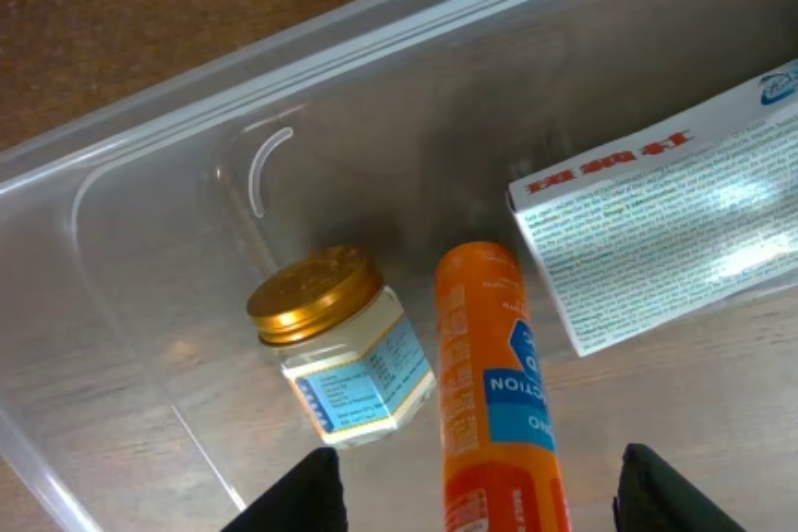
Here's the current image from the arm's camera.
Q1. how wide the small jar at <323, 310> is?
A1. 0.037 m

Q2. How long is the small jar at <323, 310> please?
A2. 0.060 m

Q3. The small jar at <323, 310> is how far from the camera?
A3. 0.161 m

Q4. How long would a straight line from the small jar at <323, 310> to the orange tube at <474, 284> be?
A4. 0.042 m

